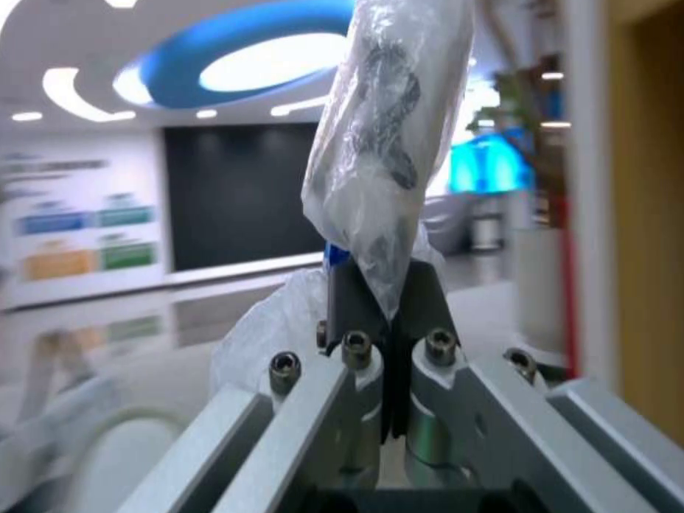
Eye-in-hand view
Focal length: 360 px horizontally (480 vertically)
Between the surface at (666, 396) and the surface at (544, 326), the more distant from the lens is the surface at (544, 326).
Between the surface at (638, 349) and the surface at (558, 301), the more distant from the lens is the surface at (558, 301).
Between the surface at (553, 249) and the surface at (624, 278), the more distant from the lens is the surface at (553, 249).
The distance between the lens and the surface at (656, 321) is 41 centimeters.
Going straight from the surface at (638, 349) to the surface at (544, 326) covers 147 centimeters.
